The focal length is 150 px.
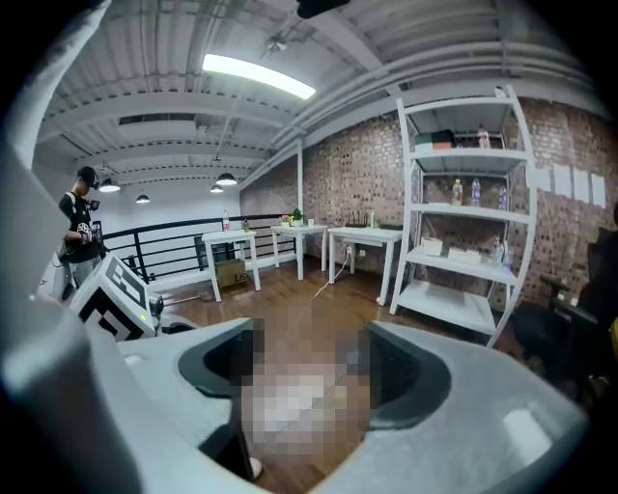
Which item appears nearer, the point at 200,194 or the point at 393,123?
the point at 393,123

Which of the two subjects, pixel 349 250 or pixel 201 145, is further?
pixel 201 145

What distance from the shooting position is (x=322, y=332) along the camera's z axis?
1.069 meters

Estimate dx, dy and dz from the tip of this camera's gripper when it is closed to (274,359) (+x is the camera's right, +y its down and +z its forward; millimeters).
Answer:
(-231, 687, 702)

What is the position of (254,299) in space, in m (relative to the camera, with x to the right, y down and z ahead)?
(-0.633, 0.589, 1.529)

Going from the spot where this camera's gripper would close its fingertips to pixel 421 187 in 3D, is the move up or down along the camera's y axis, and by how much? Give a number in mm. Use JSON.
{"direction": "up", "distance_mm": 690}

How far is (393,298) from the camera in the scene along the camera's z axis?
116.8 centimetres

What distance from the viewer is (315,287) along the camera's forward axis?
182.0 cm

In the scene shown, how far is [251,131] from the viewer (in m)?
2.397

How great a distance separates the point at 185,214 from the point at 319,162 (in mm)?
5690

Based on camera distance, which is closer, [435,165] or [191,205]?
[435,165]

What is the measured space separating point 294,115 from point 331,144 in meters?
0.979

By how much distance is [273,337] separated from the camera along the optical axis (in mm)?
1010

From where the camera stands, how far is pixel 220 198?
5.515m

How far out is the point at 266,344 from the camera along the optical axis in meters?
0.929

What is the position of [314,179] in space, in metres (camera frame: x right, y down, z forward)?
(0.065, -1.249, 2.561)

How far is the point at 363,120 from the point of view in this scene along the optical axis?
5.230ft

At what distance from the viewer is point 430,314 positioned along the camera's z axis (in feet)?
3.090

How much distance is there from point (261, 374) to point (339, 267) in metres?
1.913

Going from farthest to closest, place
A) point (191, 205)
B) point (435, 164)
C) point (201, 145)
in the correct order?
point (191, 205)
point (201, 145)
point (435, 164)

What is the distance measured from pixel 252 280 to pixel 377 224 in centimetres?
190.3

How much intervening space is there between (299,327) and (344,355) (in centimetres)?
42.9

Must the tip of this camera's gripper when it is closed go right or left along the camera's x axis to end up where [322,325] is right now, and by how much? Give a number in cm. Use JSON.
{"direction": "right", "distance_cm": 10.1}

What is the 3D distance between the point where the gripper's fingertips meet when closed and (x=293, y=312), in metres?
1.361

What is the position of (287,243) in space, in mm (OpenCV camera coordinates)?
(-518, -79, 3183)

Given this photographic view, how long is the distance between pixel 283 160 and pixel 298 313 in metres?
3.341

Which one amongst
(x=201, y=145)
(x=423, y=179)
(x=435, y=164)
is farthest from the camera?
(x=201, y=145)
